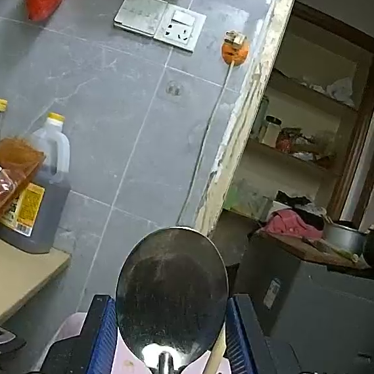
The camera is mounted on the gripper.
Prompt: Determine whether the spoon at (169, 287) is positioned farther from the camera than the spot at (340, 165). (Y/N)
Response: N.

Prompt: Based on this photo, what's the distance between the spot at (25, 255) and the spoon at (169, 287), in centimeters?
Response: Around 62.7 centimeters.

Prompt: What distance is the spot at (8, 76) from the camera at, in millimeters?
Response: Around 758 millimeters.

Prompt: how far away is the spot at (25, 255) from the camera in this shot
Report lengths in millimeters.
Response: Around 667 millimeters.

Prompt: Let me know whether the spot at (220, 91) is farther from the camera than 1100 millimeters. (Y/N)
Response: N.

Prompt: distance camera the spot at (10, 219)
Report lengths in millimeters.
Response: Around 671 millimeters.

